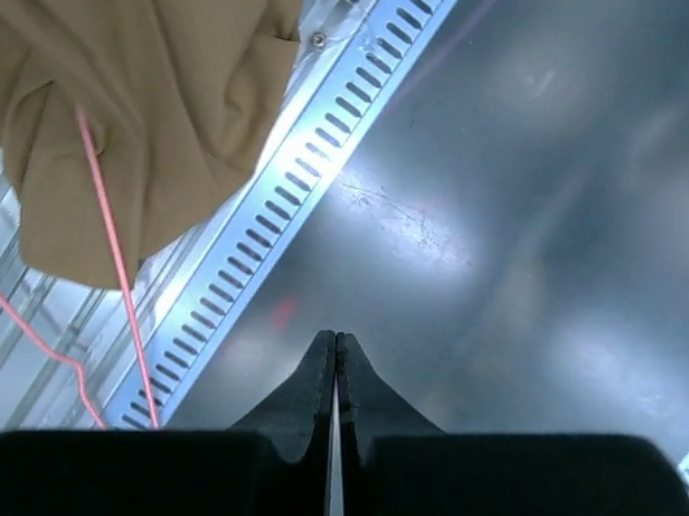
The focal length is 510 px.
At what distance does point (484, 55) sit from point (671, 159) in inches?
5.59

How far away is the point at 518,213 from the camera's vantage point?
328 mm

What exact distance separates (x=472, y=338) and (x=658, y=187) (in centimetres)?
15.7

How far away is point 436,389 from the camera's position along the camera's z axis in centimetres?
33.8

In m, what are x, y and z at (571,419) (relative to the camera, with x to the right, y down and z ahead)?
(0.159, 0.113, 0.347)

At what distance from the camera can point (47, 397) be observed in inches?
12.58

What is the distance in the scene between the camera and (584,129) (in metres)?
0.324

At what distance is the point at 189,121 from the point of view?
0.294 metres

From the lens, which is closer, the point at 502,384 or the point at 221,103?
the point at 221,103

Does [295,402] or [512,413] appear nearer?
[295,402]

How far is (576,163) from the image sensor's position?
326 millimetres

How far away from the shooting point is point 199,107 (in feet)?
0.962

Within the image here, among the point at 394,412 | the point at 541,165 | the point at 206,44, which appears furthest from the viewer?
the point at 541,165

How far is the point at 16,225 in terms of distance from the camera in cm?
30.6

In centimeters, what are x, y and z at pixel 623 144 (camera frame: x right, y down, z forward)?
(18.0, -7.3, 32.7)

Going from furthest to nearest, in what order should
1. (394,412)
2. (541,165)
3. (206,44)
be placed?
1. (541,165)
2. (206,44)
3. (394,412)

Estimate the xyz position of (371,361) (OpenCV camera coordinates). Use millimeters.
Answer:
(18, 69, 333)

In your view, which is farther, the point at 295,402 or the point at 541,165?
the point at 541,165

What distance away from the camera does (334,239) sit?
12.68 inches

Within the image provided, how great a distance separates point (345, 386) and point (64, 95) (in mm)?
271

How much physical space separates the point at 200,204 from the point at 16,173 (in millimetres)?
107

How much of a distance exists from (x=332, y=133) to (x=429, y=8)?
3.64 inches

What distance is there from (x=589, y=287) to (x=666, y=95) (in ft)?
0.431
